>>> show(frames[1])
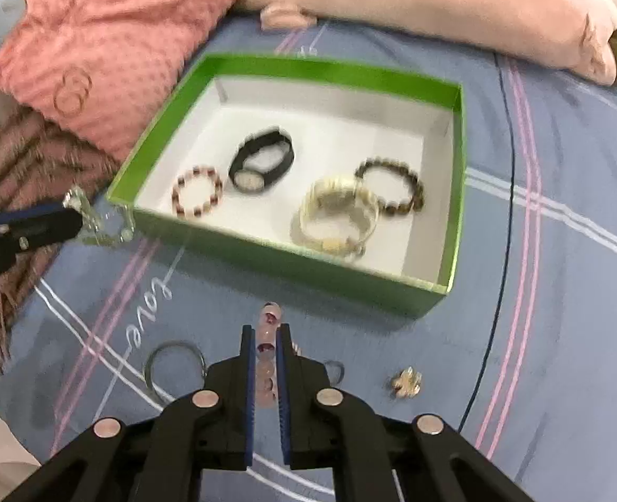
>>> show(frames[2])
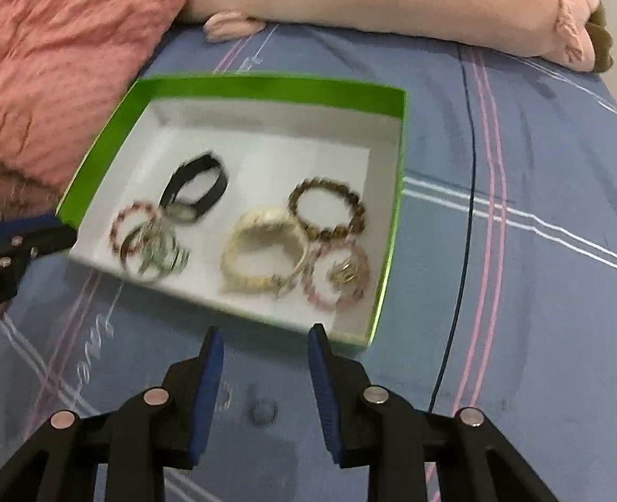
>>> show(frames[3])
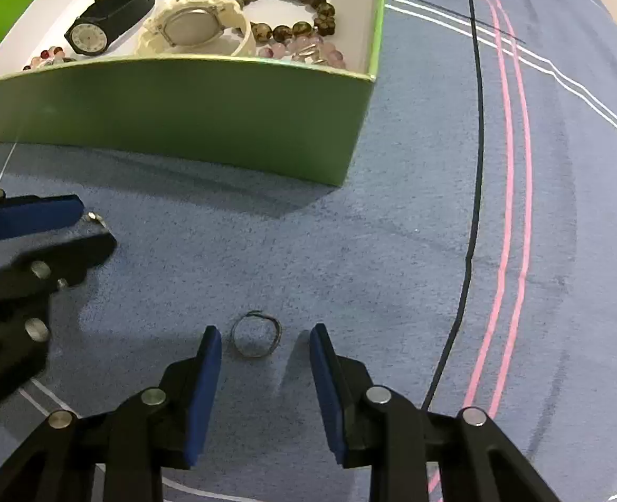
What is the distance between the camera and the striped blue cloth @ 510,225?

approx. 15 centimetres

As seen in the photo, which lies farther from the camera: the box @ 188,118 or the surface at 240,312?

the surface at 240,312

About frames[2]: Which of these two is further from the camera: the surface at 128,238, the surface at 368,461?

the surface at 128,238

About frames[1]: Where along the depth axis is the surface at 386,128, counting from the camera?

approx. 33 centimetres

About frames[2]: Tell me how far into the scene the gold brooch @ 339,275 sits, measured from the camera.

approx. 26 centimetres

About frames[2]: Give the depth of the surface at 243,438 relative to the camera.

approx. 22 centimetres

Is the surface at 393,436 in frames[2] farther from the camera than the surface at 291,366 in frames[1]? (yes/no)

no

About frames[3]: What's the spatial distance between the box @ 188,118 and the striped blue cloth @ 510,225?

approx. 16 centimetres

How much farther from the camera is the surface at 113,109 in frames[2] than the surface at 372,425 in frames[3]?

27 centimetres

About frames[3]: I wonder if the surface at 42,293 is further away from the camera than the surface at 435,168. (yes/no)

no

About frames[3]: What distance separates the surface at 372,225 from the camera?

approx. 14 centimetres

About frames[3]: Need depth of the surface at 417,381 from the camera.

approx. 13 centimetres

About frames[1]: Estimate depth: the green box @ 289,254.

approx. 21 centimetres

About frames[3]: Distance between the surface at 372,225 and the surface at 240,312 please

approx. 7 centimetres

